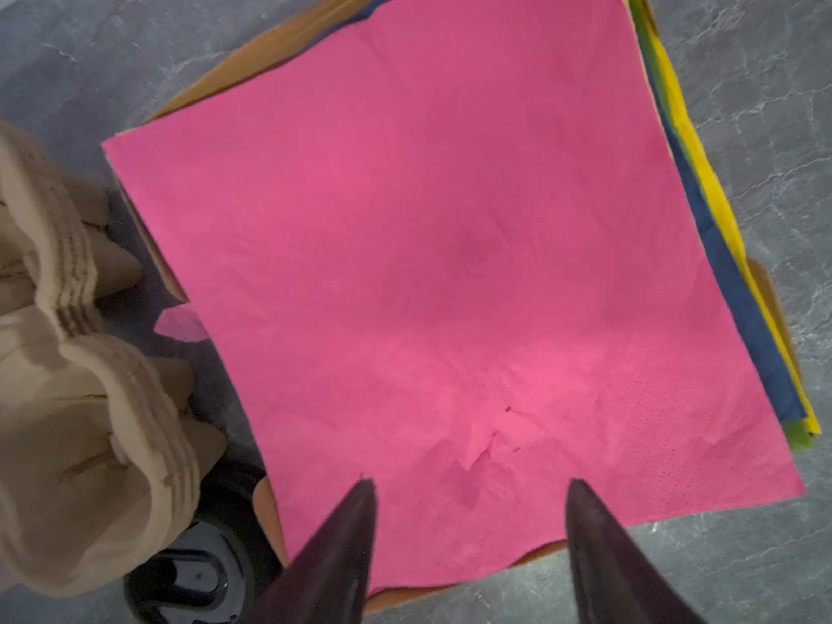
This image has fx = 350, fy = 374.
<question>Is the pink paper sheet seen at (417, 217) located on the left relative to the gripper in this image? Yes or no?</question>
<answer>Yes</answer>
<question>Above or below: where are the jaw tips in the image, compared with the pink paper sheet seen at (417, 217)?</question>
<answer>Below</answer>
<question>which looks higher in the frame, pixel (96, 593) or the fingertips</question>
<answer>The fingertips</answer>
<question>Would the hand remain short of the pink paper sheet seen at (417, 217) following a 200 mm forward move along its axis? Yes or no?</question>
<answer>No</answer>
